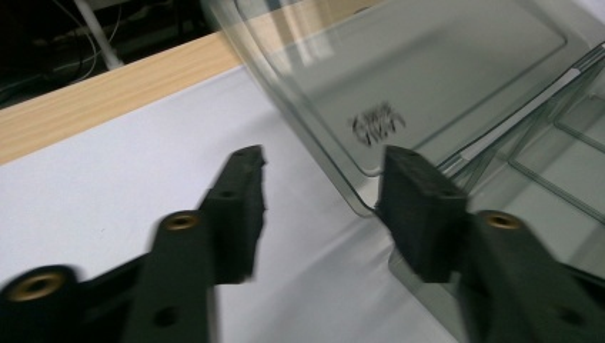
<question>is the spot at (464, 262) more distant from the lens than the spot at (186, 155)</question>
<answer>No</answer>
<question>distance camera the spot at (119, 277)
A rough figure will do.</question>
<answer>65 millimetres</answer>
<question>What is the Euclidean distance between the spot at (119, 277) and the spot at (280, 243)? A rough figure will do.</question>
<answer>84 millimetres</answer>
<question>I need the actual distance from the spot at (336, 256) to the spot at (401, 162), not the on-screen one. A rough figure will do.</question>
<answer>65 millimetres</answer>
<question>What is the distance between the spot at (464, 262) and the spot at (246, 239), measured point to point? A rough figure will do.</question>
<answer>54 millimetres</answer>
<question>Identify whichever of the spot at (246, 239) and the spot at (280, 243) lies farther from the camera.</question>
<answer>The spot at (280, 243)</answer>
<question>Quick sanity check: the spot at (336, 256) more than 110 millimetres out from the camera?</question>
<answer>Yes</answer>
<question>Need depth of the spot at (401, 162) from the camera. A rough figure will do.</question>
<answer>90 millimetres</answer>
